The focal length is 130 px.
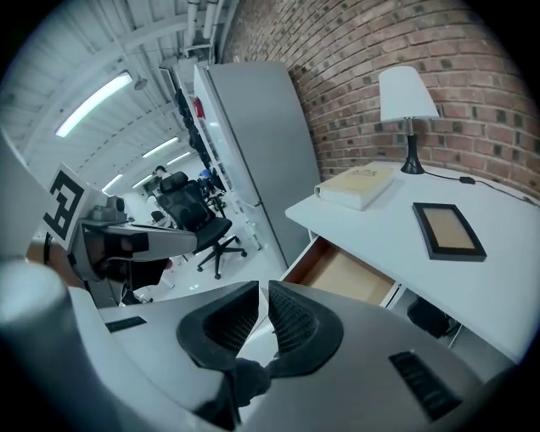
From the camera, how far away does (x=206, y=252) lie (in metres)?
1.749

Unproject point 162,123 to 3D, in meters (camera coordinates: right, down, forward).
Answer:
(-2.830, -2.451, 2.355)

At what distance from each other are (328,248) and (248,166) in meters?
0.550

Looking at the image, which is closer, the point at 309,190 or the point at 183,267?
the point at 309,190

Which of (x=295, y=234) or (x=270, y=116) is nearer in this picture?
(x=270, y=116)

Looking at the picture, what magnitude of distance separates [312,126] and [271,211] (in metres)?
0.666

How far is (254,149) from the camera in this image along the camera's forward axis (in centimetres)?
63.7

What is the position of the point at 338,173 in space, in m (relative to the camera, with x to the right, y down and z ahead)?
(0.474, -0.297, 0.810)

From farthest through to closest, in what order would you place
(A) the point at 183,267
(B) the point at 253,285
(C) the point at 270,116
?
(A) the point at 183,267 → (C) the point at 270,116 → (B) the point at 253,285

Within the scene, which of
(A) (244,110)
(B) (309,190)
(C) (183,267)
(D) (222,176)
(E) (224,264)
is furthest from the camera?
(C) (183,267)

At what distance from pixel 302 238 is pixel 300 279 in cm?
53.5

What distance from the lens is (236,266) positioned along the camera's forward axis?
1.313 meters

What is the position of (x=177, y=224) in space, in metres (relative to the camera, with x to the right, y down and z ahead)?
(-1.074, 0.102, 1.294)

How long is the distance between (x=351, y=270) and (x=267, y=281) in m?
0.823

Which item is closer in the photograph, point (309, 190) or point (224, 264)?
point (309, 190)

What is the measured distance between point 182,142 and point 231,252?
155.30 inches

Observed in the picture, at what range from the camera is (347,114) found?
53.1 cm

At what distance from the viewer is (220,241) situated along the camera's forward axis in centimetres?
177.2

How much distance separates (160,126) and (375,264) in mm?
4604

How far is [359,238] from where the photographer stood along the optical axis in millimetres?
212

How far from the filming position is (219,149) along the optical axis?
799 mm

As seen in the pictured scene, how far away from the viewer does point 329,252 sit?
47.6cm

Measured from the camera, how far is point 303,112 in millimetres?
698
